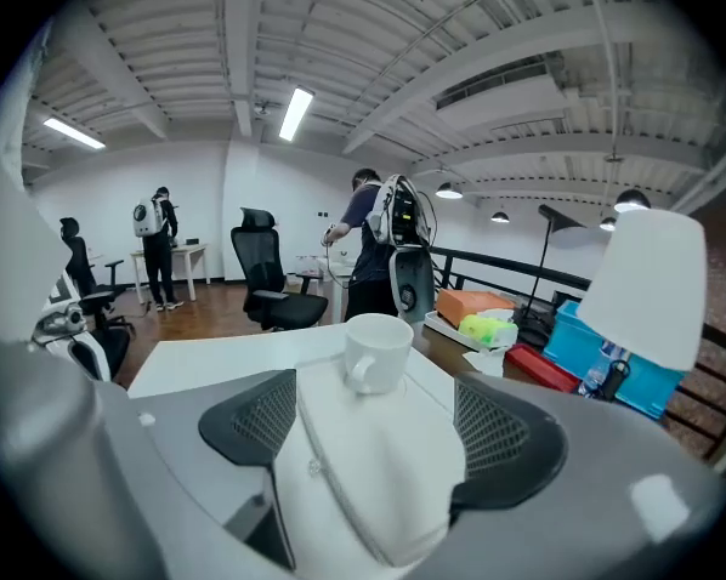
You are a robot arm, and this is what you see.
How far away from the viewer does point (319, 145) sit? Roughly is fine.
The distance from the camera to point (319, 145) is 314 cm.
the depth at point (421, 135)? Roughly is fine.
From where the picture was taken, point (421, 135) is about 279 cm away.
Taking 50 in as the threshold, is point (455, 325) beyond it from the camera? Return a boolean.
False
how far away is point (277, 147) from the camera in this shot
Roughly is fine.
Point (277, 147) sits 286 cm from the camera.
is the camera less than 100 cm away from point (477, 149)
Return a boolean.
False
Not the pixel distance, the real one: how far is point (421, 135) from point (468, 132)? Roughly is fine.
The segment joining point (421, 135) and point (468, 132) has a length of 88 cm.
